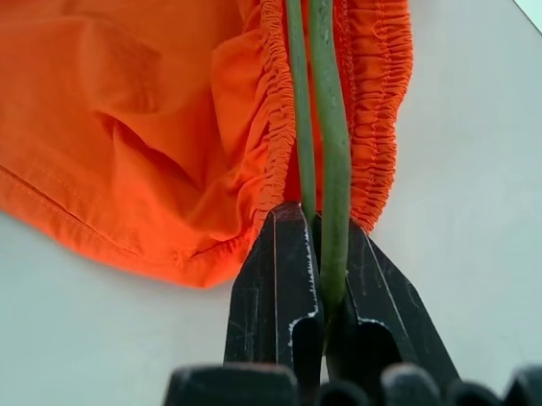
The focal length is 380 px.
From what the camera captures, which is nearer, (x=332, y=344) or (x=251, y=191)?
(x=332, y=344)

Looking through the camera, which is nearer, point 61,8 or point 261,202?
point 261,202

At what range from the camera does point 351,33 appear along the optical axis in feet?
0.350

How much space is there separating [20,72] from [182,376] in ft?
0.538

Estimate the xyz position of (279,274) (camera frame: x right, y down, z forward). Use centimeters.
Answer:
(0.1, 1.2, 6.5)

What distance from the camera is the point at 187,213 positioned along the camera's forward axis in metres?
0.135

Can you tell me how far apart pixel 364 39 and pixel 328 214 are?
6.3 centimetres

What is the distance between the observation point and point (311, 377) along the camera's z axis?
61mm

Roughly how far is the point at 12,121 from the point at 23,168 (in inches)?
0.83

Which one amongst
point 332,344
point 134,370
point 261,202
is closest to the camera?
point 332,344

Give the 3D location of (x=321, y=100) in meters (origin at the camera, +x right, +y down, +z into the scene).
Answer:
(0.009, -0.019, 0.071)

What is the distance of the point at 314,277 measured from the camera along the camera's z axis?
64mm

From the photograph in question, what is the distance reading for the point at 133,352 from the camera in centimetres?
15.1

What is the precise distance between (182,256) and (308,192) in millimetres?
67

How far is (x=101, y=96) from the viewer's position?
0.496 ft

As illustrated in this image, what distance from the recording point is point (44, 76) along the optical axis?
0.522 ft

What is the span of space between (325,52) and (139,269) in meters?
0.107

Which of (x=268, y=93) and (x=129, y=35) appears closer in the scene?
(x=268, y=93)

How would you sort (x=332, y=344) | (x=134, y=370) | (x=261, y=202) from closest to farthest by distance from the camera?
(x=332, y=344) < (x=261, y=202) < (x=134, y=370)

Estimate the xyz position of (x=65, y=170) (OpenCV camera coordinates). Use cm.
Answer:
(-8.1, -1.3, 15.2)

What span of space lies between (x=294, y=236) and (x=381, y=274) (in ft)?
0.056

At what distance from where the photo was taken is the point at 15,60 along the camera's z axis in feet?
0.525

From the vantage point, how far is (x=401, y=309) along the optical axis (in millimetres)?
61
